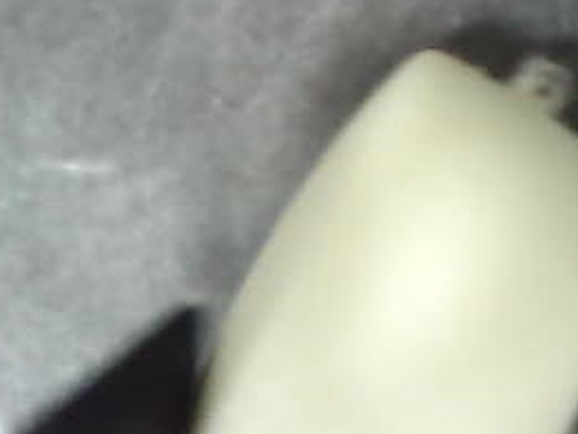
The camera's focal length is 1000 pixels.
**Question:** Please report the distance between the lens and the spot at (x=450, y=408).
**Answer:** ~9.7 cm

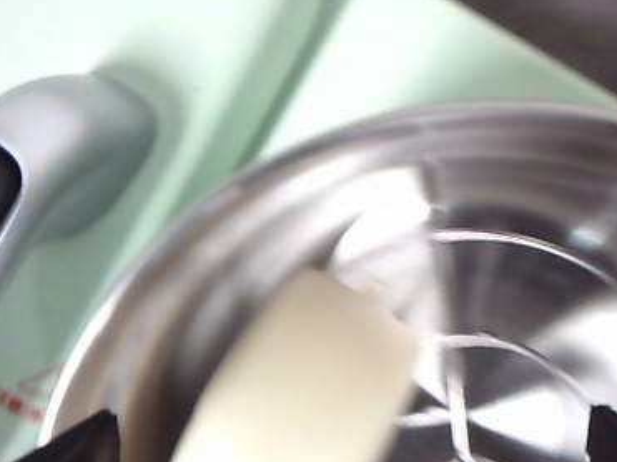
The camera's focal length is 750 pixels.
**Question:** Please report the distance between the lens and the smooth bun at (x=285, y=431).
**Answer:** ~13.3 cm

